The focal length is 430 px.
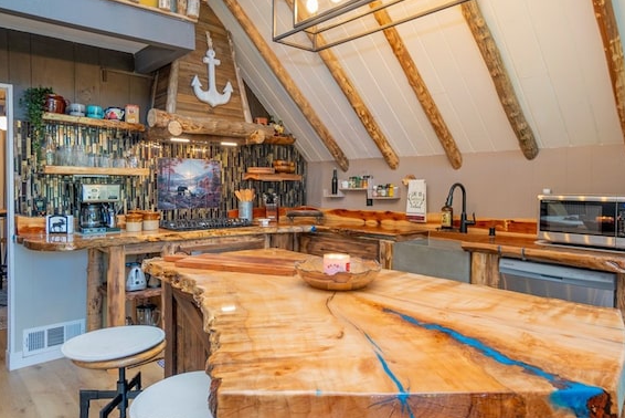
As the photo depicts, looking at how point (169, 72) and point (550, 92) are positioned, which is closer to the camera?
point (550, 92)

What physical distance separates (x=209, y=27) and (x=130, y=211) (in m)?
2.04

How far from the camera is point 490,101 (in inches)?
128

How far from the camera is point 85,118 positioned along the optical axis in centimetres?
370

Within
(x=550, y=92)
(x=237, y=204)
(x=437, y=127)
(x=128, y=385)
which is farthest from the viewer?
(x=237, y=204)

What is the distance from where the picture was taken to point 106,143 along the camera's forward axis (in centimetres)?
399

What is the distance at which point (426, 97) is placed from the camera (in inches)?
137

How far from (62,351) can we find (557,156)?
133 inches

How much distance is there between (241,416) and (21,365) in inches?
141

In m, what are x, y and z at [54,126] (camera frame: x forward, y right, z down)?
(3.71, -2.18, -0.70)

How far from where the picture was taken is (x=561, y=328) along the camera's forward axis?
1142 millimetres

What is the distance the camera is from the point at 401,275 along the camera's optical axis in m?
1.82

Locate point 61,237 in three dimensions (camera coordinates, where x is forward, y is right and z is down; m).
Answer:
(3.38, -1.93, 0.21)

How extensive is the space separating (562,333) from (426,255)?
94.6 inches

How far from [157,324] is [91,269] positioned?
739 mm

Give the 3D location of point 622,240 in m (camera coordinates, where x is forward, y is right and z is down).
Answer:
(2.50, 1.86, 0.19)

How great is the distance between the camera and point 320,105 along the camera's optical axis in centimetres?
443

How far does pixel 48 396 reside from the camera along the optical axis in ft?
9.90

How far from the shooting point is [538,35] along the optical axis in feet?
8.84

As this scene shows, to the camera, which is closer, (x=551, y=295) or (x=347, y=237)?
(x=551, y=295)

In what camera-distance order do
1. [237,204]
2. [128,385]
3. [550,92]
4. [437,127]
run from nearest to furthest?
[128,385]
[550,92]
[437,127]
[237,204]

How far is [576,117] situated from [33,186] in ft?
13.9
